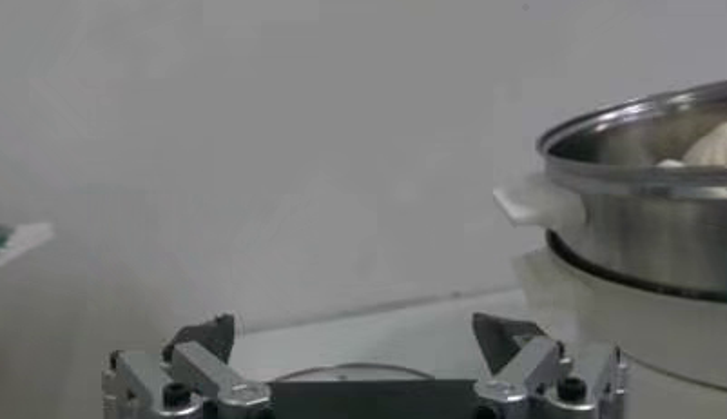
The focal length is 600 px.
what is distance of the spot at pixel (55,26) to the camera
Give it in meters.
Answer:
Roughly 0.68 meters from the viewpoint.
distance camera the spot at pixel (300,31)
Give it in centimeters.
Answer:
That's 68 centimeters.
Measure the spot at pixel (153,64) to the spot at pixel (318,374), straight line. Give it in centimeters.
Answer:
Looks like 41 centimeters.
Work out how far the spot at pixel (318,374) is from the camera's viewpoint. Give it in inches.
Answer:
Somewhere near 25 inches.
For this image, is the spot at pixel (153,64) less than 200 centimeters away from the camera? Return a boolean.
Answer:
true
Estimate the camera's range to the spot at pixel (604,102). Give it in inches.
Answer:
Maybe 27 inches.
